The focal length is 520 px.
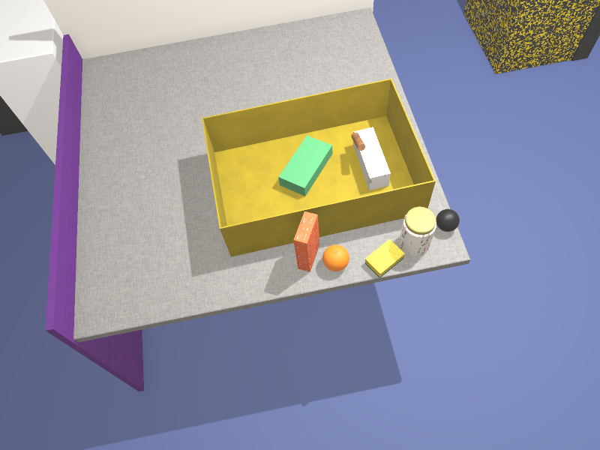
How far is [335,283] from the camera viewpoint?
4.822ft

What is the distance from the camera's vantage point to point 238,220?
62.57 inches

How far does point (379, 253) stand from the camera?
1.47 m

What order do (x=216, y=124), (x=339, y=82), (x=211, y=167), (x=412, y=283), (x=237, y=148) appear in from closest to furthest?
(x=211, y=167)
(x=216, y=124)
(x=237, y=148)
(x=339, y=82)
(x=412, y=283)

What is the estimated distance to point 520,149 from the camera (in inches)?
94.17

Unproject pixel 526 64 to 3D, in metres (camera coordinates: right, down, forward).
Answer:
(1.135, -0.808, 2.606)

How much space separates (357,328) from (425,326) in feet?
0.86

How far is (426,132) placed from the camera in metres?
2.48

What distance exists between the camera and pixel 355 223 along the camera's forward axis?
1526 millimetres

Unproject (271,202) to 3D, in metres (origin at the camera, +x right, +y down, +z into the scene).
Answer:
(-0.090, -0.069, 1.614)

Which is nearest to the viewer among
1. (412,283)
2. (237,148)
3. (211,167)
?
(211,167)

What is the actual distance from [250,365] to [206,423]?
25.4 centimetres

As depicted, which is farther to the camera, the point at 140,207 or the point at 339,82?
the point at 339,82

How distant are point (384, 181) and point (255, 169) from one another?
1.365 feet

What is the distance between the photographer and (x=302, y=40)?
6.462 feet

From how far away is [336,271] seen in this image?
145.8 centimetres

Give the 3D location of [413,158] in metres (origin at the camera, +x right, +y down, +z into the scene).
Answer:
(0.341, -0.199, 1.558)

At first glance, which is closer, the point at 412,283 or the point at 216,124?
the point at 216,124

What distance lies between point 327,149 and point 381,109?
0.25m

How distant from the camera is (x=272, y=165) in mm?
1685

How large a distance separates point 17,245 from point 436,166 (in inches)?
75.42

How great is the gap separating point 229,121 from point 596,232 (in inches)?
62.62
